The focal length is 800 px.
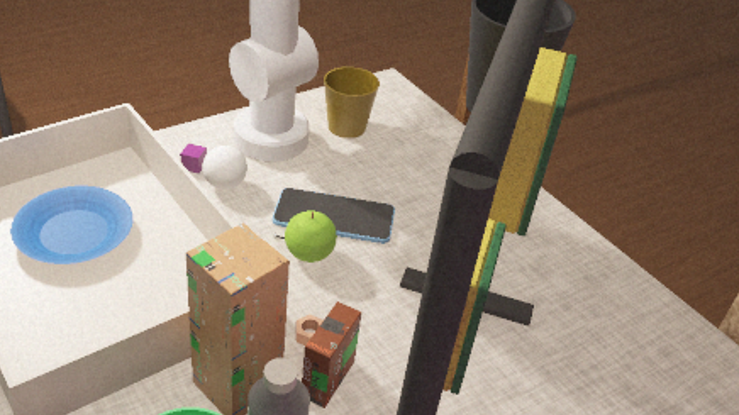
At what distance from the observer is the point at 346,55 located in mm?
2828

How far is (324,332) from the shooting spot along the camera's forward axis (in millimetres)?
814

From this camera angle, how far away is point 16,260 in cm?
95.1

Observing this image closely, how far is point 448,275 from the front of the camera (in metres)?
0.43

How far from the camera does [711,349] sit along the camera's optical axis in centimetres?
97.3

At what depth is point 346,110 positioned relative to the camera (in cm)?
118.7

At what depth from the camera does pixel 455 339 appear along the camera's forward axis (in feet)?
1.56

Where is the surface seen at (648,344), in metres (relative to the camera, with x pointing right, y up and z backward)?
(0.325, -0.161, -0.968)

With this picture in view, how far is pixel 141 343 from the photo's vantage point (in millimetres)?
807

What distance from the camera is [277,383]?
0.70m
